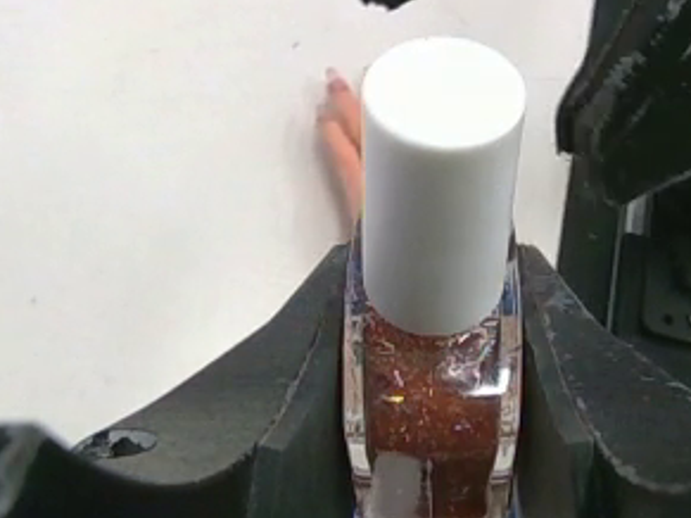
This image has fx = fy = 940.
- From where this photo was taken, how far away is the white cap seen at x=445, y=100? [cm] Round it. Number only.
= 9
